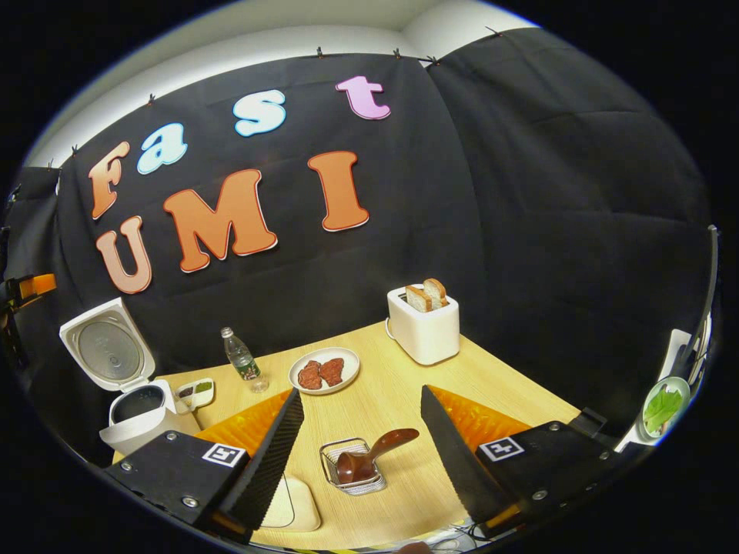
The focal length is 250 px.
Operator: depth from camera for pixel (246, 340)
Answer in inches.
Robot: It's roughly 30.7 in from the lens.
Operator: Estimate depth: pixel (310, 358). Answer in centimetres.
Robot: 65.7 cm from the camera.
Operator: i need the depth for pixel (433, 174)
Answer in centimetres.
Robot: Estimated at 82.8 cm.
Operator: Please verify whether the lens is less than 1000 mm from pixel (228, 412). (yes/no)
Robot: Yes.
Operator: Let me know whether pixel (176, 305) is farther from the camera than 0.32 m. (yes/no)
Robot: Yes.
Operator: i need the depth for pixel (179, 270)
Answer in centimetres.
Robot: Close to 64.9 cm.
